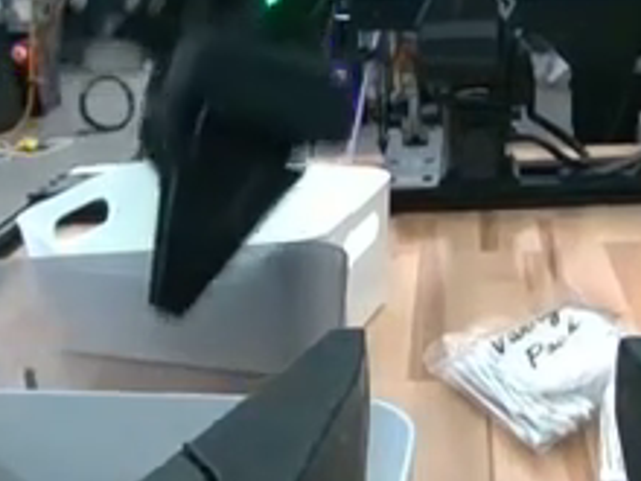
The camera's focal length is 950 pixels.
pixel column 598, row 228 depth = 64cm
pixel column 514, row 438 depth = 42cm
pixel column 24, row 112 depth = 403cm
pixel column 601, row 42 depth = 101cm
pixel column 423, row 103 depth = 73cm
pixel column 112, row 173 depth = 64cm
